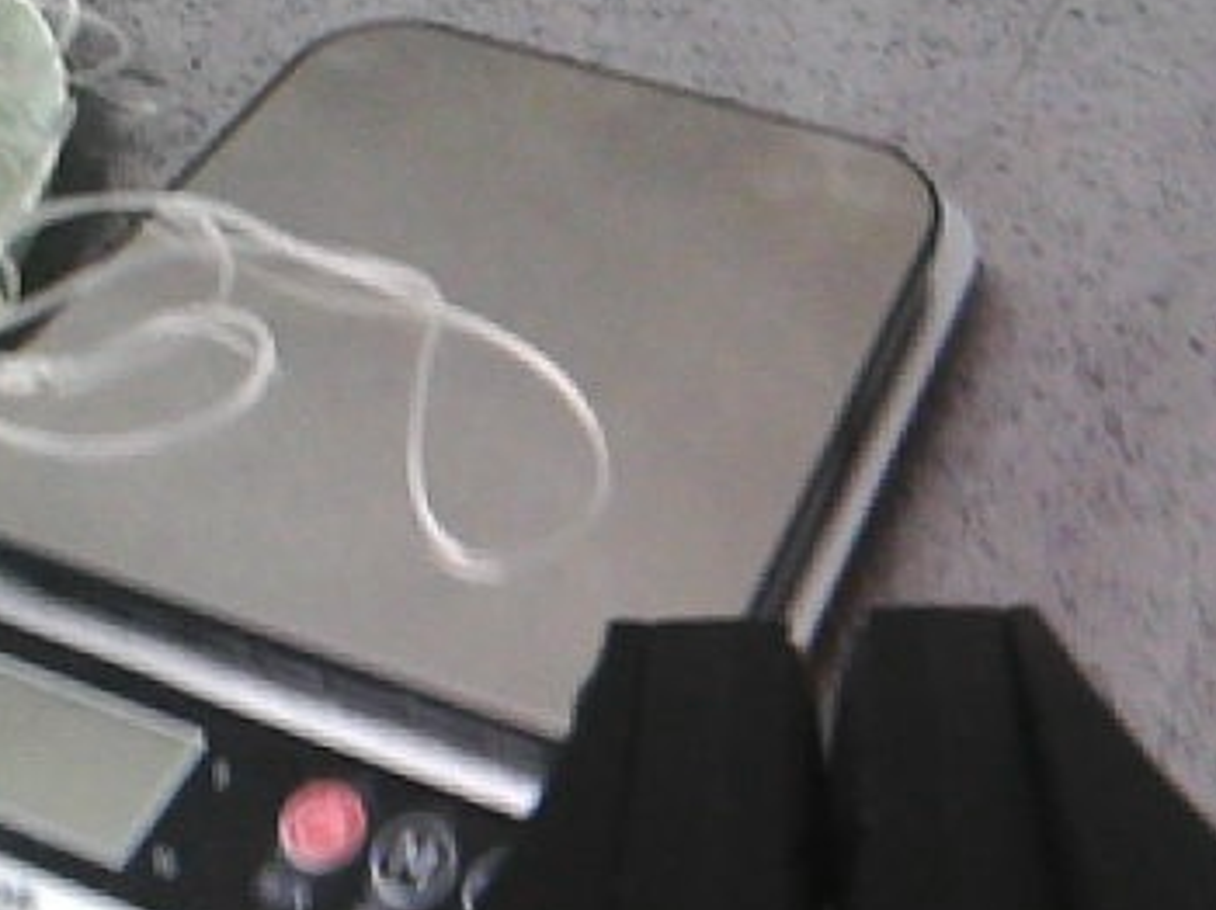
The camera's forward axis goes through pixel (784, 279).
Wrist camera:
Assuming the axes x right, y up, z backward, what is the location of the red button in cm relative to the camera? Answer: (-6.7, -7.9, -24.9)
